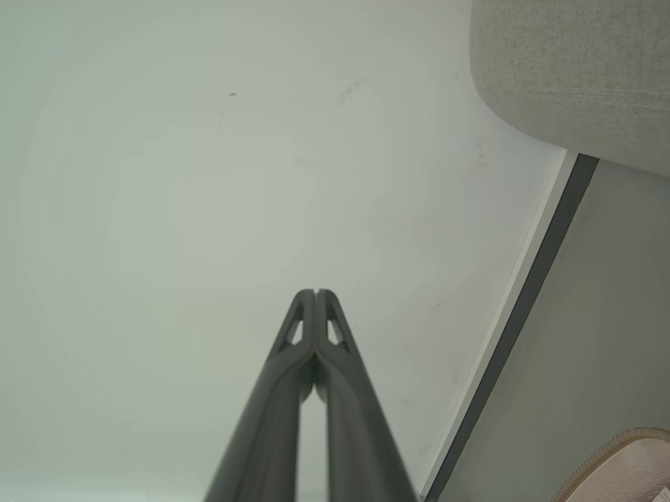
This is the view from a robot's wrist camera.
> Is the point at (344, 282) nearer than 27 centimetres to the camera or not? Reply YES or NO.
NO
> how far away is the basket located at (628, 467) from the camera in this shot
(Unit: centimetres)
36.4 centimetres
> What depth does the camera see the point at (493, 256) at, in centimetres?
65.6 centimetres
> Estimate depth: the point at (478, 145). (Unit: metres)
0.568 metres
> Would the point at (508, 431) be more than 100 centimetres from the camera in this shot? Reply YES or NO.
NO
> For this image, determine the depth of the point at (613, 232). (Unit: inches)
21.8 inches
